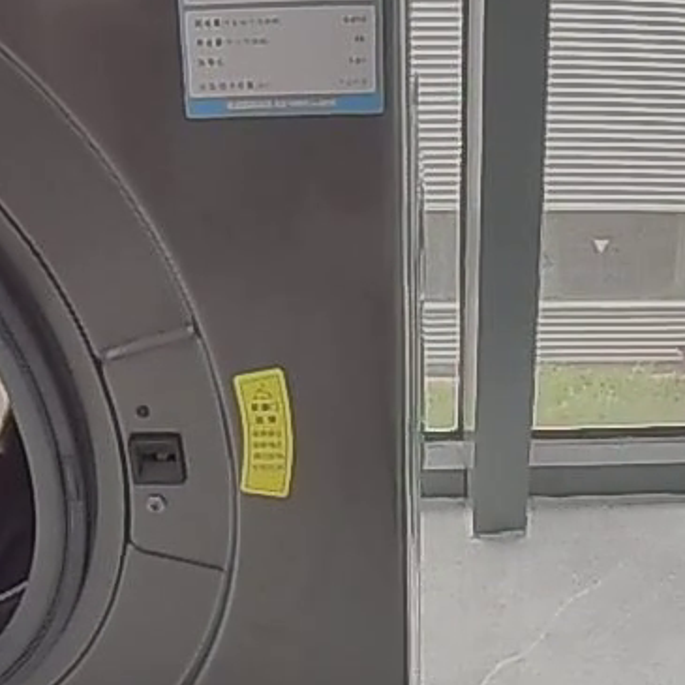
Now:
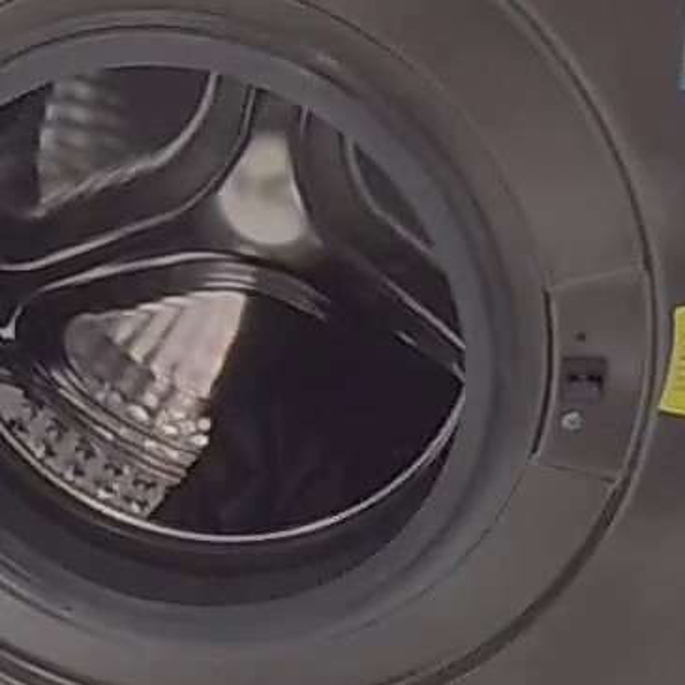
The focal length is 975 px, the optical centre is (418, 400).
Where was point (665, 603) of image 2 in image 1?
out of view
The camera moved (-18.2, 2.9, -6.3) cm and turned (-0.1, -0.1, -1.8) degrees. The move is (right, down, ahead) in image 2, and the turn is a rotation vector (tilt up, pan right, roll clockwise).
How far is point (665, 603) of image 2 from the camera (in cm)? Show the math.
Same point in image 1: out of view, so can't triangulate
Depth by eye ≈ 50.4 cm
